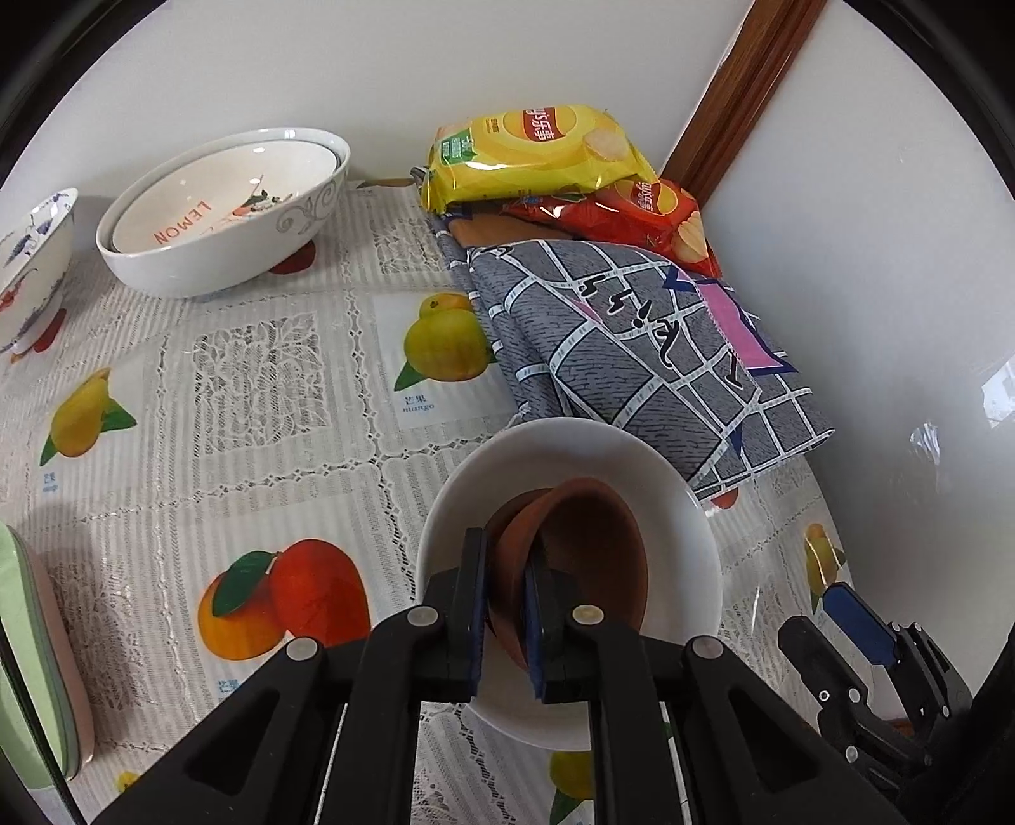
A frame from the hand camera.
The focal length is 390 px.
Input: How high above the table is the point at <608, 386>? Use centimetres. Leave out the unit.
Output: 5.4
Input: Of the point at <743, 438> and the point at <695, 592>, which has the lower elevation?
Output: point at <743, 438>
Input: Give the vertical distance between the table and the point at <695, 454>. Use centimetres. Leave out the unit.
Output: 6.6
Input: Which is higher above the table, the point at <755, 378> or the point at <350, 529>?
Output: point at <755, 378>
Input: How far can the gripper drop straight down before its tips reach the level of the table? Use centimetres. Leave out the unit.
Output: 4.8
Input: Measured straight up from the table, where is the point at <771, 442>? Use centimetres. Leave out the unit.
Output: 2.5
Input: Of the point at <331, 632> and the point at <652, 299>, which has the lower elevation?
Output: point at <331, 632>
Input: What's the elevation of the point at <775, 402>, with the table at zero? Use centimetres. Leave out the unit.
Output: 3.3
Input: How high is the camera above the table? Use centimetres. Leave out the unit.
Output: 17.5
